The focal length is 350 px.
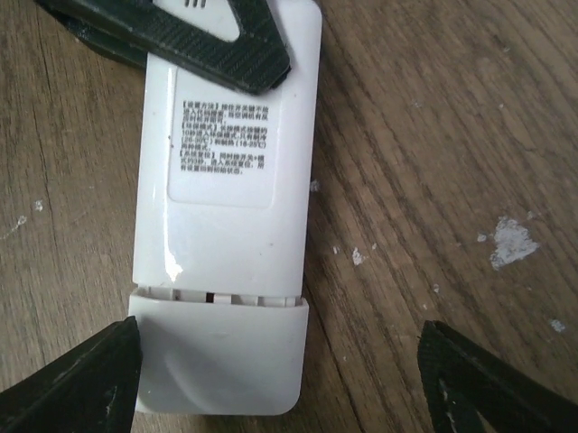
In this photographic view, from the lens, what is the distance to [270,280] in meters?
0.106

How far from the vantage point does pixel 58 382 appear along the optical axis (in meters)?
0.062

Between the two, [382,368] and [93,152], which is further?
[93,152]

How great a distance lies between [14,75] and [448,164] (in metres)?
0.192

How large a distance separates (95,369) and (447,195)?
12.8cm

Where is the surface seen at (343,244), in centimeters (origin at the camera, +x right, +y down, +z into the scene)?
(2.1, 1.1, 13.3)

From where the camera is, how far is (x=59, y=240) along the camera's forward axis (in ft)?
0.445

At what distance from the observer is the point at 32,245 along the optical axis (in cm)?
13.5

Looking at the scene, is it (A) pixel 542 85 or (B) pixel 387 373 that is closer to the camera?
(B) pixel 387 373

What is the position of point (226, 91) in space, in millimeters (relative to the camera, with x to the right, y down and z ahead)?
(-18, -37, 105)

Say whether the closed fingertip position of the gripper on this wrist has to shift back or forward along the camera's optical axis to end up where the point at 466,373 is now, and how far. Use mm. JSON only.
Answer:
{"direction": "back", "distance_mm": 31}

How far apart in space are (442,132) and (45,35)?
0.601 feet

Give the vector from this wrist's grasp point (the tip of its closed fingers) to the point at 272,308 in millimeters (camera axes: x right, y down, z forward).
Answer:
(-6, -7, 11)

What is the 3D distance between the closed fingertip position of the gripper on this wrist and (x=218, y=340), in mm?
24

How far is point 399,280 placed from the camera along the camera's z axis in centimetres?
13.0

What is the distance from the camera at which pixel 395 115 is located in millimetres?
147

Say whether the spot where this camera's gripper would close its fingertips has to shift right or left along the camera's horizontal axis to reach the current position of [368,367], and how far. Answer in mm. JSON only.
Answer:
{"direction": "right", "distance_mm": 27}

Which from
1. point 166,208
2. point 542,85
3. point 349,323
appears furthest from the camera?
point 542,85

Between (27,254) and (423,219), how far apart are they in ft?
0.502

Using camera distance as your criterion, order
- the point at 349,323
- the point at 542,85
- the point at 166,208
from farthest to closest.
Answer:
the point at 542,85
the point at 349,323
the point at 166,208

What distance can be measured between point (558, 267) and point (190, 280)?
0.132 meters

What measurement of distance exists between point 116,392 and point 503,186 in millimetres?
146

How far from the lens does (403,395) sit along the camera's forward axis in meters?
0.119

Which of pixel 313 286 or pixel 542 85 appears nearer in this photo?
pixel 313 286

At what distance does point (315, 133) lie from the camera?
0.146 meters

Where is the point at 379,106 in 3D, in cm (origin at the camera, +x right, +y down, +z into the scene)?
(3.9, -4.6, 14.8)

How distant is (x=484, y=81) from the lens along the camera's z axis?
0.495ft
